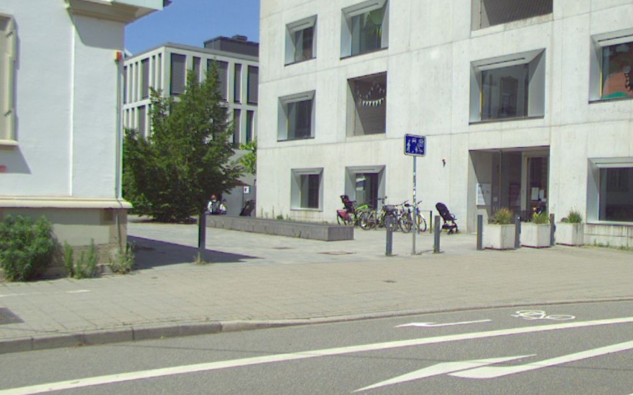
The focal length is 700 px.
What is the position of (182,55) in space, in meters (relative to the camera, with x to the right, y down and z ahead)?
(-10.91, -11.34, 59.35)

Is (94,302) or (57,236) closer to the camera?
(94,302)

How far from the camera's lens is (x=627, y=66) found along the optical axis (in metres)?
20.1

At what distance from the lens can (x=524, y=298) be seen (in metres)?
10.8

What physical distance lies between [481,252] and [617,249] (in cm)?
472

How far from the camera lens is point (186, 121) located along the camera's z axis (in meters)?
28.4

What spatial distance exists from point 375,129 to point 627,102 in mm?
13613

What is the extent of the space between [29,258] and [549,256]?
11446 millimetres

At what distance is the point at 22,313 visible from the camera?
8.61m

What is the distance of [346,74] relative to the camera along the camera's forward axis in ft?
100.0

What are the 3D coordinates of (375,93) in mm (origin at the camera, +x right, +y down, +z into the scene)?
(2713, -4554, 31545)

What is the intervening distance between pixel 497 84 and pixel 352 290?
16.9m

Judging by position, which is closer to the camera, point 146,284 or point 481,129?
point 146,284

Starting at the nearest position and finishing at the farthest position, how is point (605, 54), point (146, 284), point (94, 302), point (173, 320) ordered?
point (173, 320) → point (94, 302) → point (146, 284) → point (605, 54)

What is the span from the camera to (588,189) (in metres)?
20.5

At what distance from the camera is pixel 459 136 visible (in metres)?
24.9

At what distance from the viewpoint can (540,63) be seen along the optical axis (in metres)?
22.3

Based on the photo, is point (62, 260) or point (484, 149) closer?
point (62, 260)

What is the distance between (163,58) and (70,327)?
52.7 m

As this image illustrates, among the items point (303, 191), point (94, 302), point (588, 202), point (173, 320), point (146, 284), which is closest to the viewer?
point (173, 320)

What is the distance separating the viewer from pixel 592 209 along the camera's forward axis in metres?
20.6

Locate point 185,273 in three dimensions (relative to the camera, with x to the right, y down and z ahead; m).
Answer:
(-2.16, 1.23, 11.99)

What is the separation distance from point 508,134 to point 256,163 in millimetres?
16559
